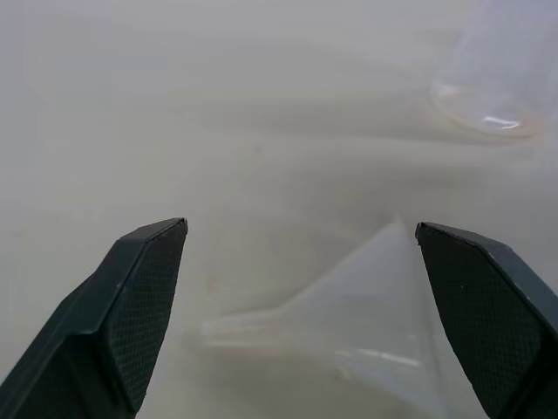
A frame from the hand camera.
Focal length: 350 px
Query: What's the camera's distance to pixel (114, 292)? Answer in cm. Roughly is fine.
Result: 6 cm
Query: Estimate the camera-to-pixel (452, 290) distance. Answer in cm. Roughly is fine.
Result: 8 cm
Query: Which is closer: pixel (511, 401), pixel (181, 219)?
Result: pixel (511, 401)
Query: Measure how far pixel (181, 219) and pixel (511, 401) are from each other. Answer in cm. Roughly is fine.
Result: 8 cm
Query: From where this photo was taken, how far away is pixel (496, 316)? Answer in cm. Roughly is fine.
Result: 7 cm
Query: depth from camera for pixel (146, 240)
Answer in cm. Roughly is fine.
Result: 7 cm
